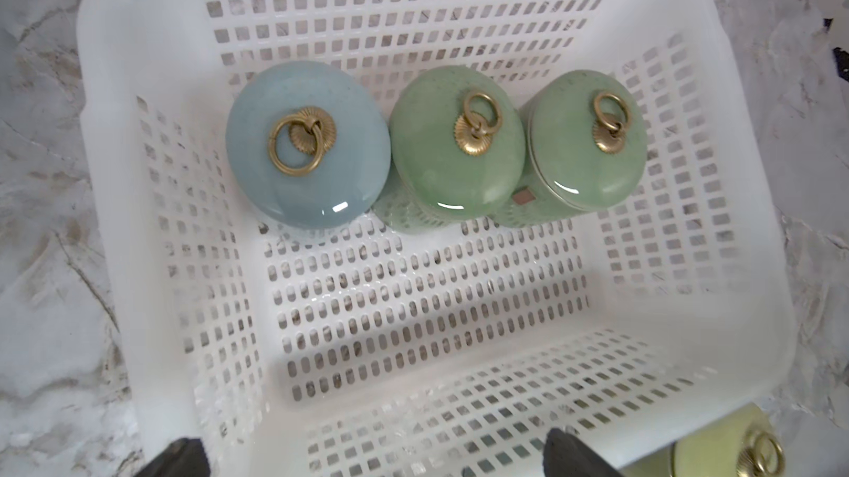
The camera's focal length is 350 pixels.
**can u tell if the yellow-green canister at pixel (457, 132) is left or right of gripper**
Right

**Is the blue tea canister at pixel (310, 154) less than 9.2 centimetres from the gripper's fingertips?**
No

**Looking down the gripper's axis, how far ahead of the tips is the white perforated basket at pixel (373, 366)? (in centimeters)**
~13.0 centimetres

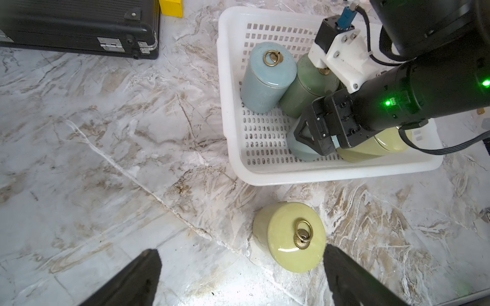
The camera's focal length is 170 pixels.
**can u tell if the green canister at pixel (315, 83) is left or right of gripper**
Right

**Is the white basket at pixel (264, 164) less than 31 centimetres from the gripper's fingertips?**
Yes

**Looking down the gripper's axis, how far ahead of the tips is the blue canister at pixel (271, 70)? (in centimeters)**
~22.1 centimetres

